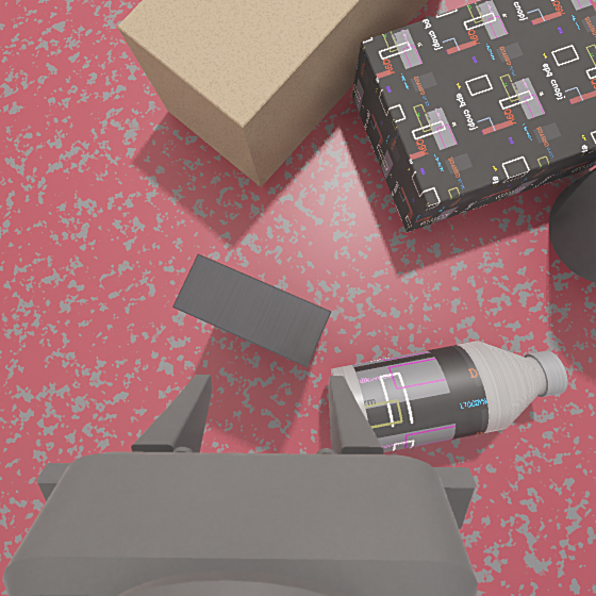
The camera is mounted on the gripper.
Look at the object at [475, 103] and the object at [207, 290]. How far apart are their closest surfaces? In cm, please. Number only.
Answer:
10.0
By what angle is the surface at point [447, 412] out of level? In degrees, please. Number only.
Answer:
14
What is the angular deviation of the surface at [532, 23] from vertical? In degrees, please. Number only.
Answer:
90
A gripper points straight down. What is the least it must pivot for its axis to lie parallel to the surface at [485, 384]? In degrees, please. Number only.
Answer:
80
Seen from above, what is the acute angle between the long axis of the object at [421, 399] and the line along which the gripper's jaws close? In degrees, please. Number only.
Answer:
11
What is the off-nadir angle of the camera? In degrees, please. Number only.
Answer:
7
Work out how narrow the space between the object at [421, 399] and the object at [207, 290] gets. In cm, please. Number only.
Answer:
1.7
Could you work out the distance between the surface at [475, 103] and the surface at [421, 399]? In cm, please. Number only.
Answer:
20.2
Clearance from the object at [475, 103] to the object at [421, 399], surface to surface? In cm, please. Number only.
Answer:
9.4
